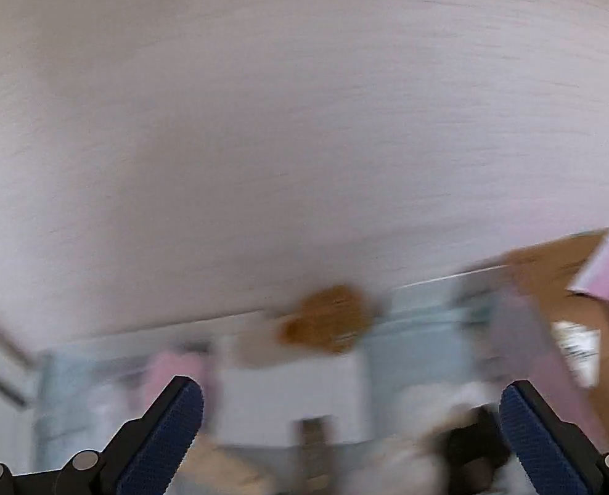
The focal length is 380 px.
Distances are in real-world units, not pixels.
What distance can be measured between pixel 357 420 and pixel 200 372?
0.502 ft

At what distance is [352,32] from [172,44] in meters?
0.090

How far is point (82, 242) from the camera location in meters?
0.235

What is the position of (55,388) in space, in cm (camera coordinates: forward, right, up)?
(32.1, -27.2, -13.9)

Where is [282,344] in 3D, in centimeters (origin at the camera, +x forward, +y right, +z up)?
(31.8, -2.0, -8.2)

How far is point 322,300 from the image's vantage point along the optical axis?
1.015 feet

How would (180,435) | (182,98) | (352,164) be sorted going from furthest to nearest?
1. (352,164)
2. (182,98)
3. (180,435)

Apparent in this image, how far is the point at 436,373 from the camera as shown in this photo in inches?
12.17

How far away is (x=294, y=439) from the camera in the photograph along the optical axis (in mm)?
283

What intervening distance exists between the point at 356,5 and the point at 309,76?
0.151 feet

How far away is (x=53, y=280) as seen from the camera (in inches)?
9.98

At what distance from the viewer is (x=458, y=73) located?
18.9 cm

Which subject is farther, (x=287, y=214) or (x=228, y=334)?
(x=228, y=334)

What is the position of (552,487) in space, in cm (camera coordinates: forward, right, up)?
(5.9, 5.6, -5.4)

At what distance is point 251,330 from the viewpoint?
1.062 ft

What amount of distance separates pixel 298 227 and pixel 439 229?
0.106m

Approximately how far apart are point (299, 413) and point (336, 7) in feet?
0.962

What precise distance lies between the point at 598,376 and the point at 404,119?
0.299m

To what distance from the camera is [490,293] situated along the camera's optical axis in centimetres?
32.6

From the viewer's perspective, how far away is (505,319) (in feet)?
0.963

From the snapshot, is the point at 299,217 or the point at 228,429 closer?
the point at 299,217

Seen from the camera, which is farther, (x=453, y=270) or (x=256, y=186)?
(x=453, y=270)

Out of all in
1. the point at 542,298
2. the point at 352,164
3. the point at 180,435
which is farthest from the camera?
the point at 542,298
